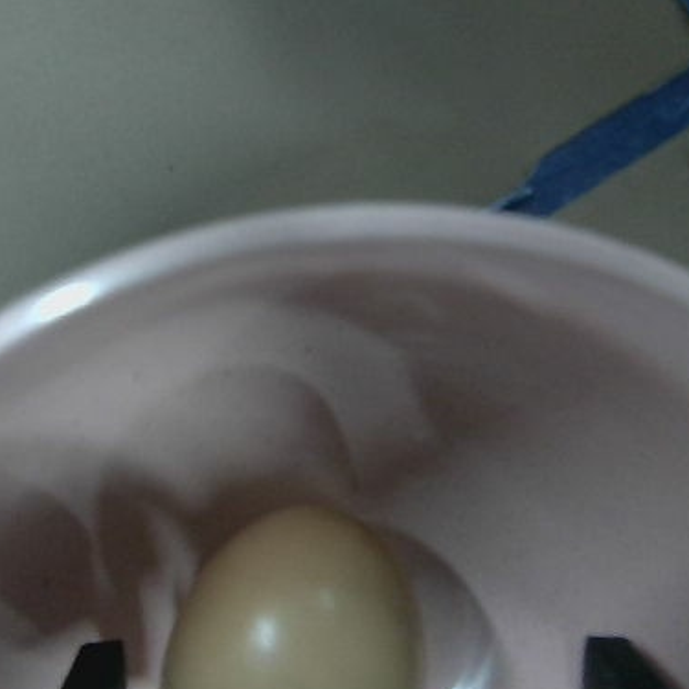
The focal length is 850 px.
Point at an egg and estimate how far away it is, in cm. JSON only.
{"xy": [294, 656], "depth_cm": 12.8}
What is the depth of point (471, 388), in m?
0.149
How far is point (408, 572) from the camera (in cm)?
15.9
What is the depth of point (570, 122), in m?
0.154
